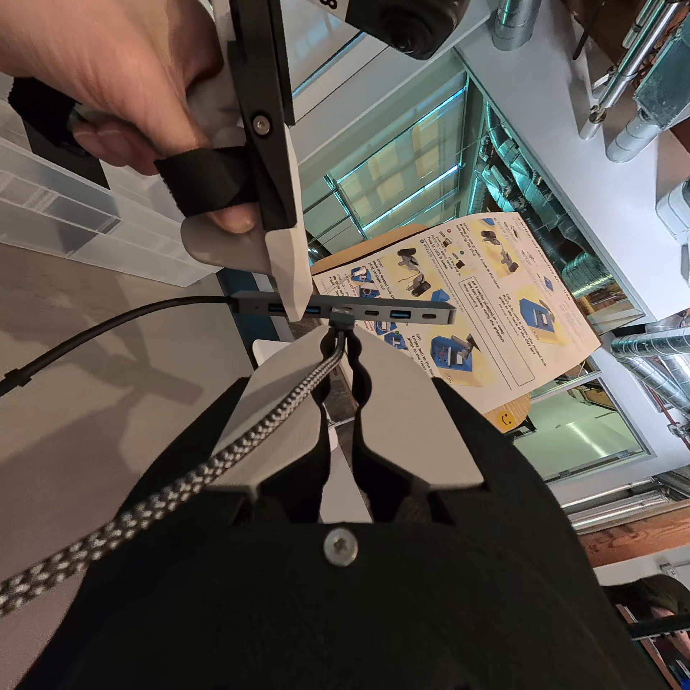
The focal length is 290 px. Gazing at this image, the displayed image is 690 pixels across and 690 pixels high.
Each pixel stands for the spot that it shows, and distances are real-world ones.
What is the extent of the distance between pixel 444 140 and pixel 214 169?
5393mm

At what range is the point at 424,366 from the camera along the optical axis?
1.358ft

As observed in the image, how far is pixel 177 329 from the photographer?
1.150 ft

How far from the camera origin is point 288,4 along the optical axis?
220.0 cm

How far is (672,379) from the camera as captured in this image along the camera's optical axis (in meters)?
2.668

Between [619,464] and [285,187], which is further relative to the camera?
[619,464]

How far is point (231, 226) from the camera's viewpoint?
0.427 feet

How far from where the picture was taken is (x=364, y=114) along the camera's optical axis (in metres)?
2.780

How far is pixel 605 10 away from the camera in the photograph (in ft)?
7.583

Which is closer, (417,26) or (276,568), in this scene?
(276,568)

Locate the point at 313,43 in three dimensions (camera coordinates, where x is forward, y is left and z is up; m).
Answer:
(2.506, 0.269, 2.609)

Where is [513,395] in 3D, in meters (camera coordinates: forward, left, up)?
(0.400, -0.233, -0.070)

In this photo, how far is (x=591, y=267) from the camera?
319.2 centimetres

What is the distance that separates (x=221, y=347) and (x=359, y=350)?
0.345 meters

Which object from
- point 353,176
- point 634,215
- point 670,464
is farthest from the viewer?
point 353,176

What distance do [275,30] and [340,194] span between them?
4.545 metres

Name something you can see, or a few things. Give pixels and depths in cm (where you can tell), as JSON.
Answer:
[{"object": "clear plastic bin", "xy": [93, 224]}, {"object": "plug", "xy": [341, 316], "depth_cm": 13.8}]

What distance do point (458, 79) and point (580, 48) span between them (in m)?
1.592
